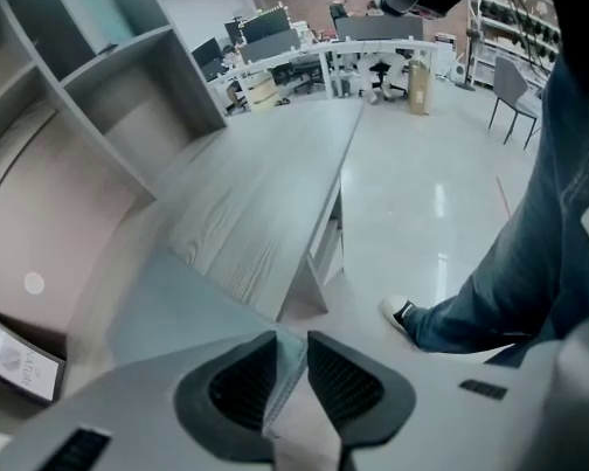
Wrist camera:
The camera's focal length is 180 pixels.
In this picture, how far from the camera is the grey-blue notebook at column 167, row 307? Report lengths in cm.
About 13.8 centimeters
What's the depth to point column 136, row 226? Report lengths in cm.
About 26.7 centimeters
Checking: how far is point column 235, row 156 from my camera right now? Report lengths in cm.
About 28.3 centimeters
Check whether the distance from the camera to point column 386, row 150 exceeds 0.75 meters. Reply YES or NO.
YES
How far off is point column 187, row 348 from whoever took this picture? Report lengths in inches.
About 4.5 inches
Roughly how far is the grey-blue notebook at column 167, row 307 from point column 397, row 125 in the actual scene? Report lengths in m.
About 2.060 meters
